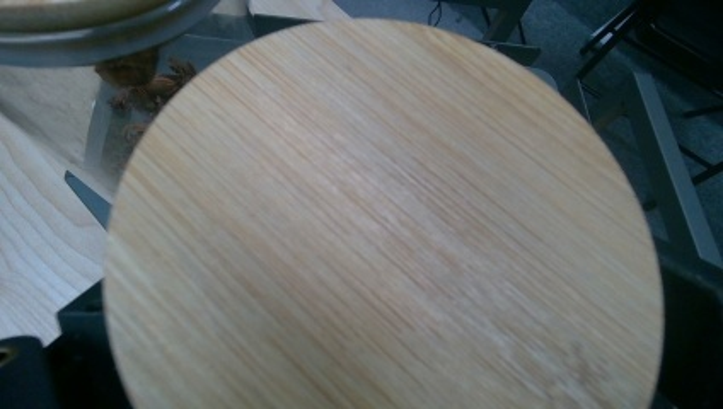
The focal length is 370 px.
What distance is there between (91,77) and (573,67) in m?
1.679

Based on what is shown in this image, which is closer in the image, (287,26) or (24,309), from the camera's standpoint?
(287,26)

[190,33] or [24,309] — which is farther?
[24,309]

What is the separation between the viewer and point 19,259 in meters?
0.295

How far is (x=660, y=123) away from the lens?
0.673ft

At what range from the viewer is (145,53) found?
0.211 ft

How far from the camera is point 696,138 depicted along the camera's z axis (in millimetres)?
1284

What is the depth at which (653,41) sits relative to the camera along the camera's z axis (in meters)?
0.846

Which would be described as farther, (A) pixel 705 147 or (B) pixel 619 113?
(A) pixel 705 147

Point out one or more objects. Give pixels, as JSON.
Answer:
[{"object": "round wooden lid", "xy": [384, 222]}]

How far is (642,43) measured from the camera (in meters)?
0.866

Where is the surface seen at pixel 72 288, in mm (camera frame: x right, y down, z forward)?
(-230, 68, 293)

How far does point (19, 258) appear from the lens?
296 mm

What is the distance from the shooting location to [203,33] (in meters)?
0.071

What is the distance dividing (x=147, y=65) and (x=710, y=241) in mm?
243

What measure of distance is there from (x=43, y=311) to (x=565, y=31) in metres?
1.783

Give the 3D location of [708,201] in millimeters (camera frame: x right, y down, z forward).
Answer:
(1130, -8, 1198)

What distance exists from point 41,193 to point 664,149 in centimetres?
45.4
